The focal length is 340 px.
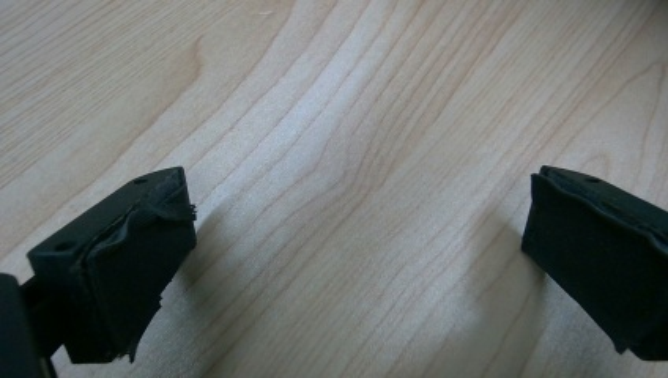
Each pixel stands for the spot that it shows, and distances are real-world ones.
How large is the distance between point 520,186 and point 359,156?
0.049 meters

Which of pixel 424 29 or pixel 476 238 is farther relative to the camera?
pixel 424 29

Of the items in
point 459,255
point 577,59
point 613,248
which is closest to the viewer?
point 613,248

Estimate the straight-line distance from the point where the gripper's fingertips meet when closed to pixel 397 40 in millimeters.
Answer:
59

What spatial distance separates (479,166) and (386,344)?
2.30 inches

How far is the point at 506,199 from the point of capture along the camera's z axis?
10.0 centimetres

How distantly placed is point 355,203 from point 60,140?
9.3 centimetres

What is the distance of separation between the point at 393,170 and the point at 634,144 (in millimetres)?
78

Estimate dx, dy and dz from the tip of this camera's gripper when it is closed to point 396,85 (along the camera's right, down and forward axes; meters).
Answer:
(0.011, -0.037, 0.004)

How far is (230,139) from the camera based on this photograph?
0.346 ft

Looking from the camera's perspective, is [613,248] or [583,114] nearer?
[613,248]

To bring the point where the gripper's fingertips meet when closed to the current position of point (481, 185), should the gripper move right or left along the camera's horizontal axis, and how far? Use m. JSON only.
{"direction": "right", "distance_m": 0.034}

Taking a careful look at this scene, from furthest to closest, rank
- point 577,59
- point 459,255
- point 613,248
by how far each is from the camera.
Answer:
point 577,59
point 459,255
point 613,248

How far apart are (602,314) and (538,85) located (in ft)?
0.260

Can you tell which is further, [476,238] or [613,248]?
[476,238]

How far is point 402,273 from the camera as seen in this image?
9.1 centimetres

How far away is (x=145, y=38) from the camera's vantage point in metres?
0.121

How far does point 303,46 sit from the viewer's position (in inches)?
4.76

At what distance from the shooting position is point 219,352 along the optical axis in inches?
3.29

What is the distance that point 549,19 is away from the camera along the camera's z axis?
0.128 metres

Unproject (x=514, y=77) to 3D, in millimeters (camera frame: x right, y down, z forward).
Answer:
(62, -38, 117)

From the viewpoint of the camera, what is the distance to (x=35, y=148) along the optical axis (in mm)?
104

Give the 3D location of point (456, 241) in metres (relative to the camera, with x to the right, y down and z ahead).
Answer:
(0.034, 0.015, 0.095)

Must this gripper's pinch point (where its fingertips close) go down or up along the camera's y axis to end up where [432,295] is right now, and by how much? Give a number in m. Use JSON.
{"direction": "down", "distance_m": 0.026}

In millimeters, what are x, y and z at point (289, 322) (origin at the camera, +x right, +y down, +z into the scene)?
(-11, 33, 86)

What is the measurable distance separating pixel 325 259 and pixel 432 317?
3.1 centimetres

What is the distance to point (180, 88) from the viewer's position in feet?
0.370
